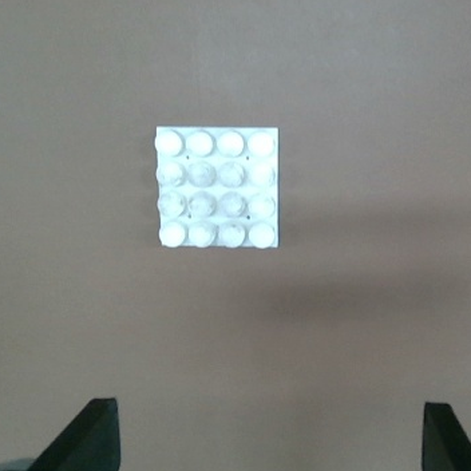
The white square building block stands 1.8 cm high.
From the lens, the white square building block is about 55.1 cm away.
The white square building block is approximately 12.5 cm in width.
